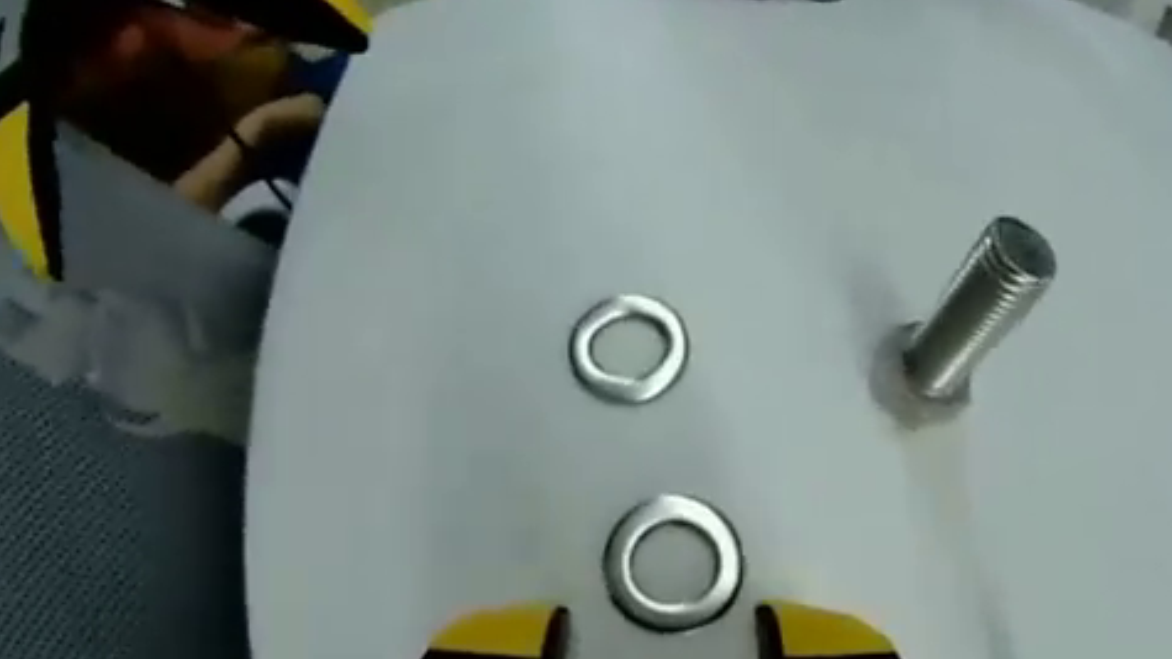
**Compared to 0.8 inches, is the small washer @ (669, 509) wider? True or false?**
true

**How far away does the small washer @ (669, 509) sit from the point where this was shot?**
5.3 inches

